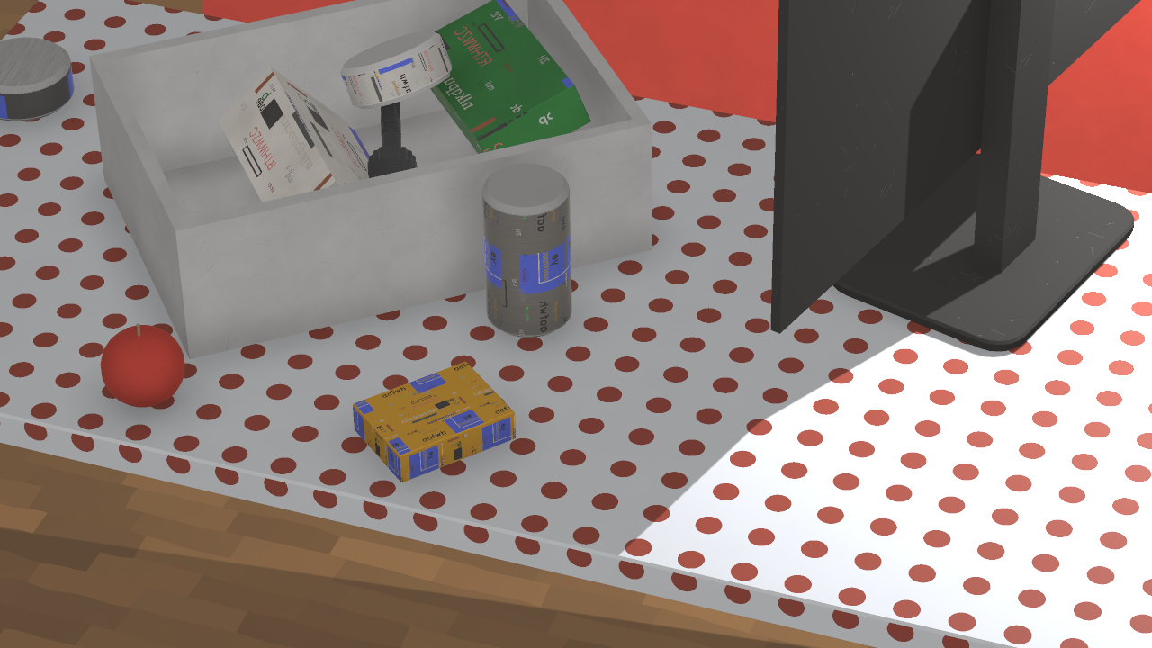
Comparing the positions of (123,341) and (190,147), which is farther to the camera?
(190,147)

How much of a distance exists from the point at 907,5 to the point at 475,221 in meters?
0.405

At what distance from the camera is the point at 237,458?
8.000 feet

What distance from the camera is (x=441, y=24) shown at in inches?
108.20

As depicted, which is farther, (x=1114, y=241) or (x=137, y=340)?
(x=1114, y=241)

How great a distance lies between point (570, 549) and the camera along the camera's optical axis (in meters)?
2.356

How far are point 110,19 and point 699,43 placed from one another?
0.566 metres

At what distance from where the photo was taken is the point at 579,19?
3167 mm

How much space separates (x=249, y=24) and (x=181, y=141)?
0.375ft

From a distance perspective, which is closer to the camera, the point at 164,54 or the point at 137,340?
the point at 137,340

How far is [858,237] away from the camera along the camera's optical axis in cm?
241.1

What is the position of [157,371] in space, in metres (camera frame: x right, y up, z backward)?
(-0.309, -0.035, -2.454)

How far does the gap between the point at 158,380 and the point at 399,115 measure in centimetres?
32.3

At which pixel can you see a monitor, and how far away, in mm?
[905,133], 2417 mm

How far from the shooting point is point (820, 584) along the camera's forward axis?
2.318 metres

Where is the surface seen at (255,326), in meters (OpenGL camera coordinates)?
(-0.245, -0.002, -2.539)

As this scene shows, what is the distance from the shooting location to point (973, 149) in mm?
2529

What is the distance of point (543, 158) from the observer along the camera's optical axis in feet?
8.358

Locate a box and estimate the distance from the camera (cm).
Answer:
(505, 82), 263.5 cm
